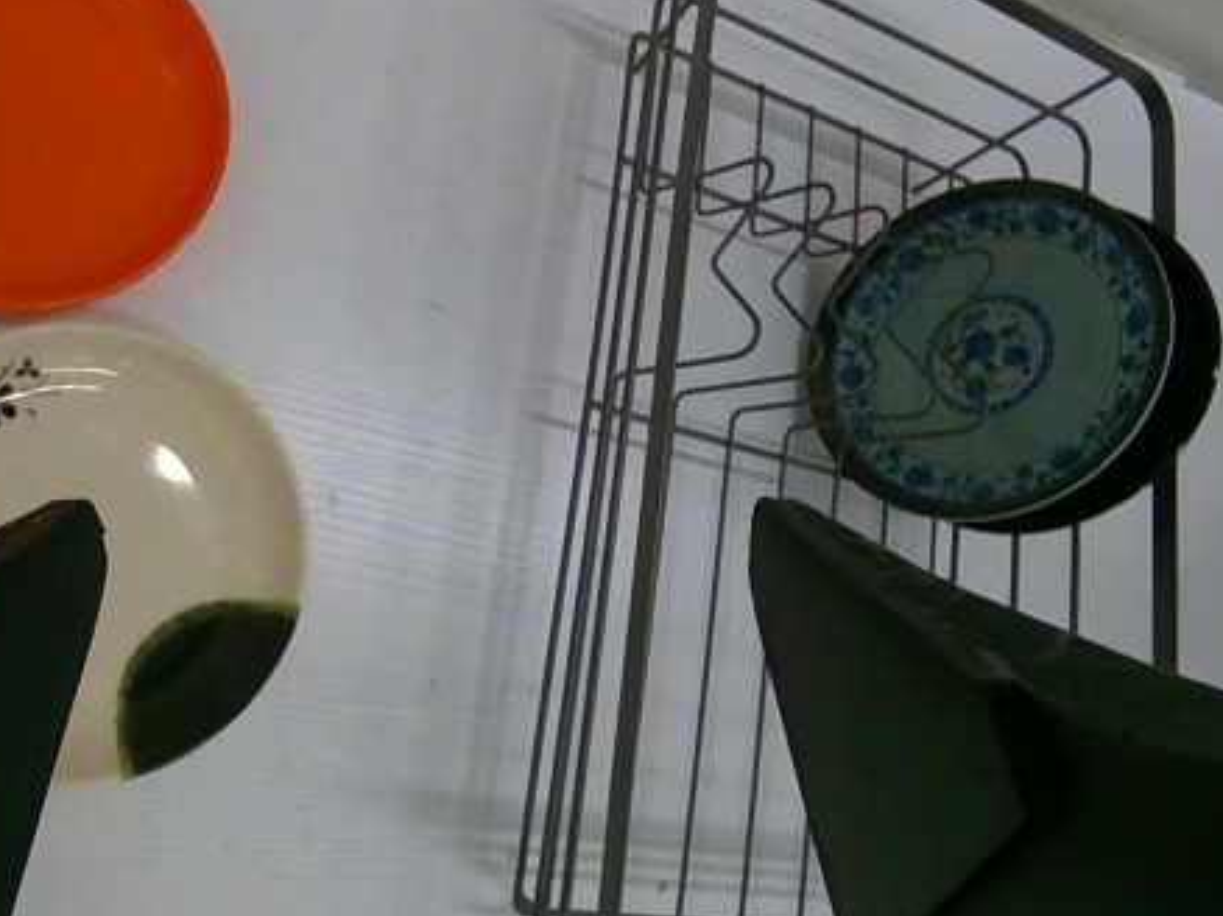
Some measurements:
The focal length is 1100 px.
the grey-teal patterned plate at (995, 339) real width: 0.144 m
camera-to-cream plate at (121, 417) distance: 0.380 m
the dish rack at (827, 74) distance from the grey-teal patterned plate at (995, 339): 0.173 m
